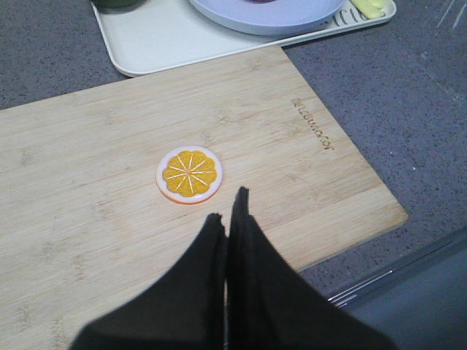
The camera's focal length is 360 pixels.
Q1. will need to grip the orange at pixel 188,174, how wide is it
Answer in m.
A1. 0.056 m.

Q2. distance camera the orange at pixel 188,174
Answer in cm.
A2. 30.8 cm.

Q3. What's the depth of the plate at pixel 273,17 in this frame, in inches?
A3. 18.5 in.

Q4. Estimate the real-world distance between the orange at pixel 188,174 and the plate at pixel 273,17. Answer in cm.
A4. 27.1 cm.

